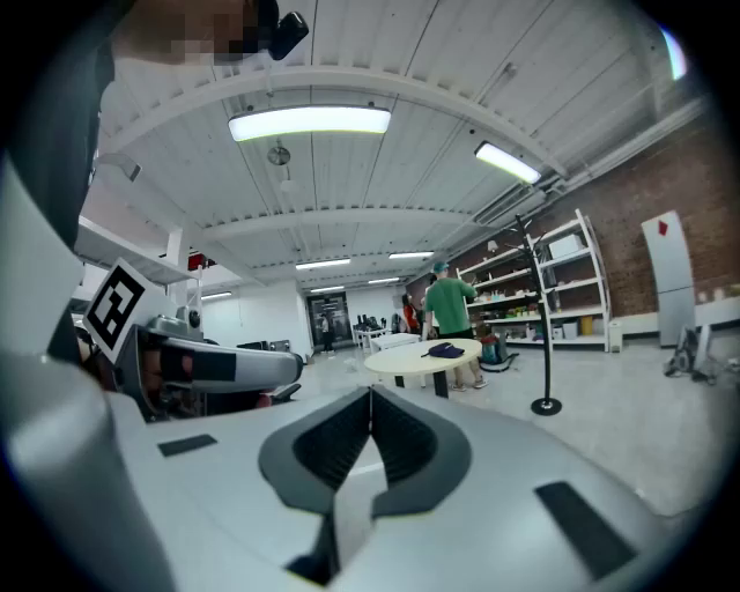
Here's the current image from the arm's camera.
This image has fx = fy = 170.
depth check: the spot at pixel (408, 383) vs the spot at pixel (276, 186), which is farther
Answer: the spot at pixel (408, 383)
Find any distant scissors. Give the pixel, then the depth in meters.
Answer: distant scissors not found
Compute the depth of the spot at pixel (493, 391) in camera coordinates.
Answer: ~1.66 metres
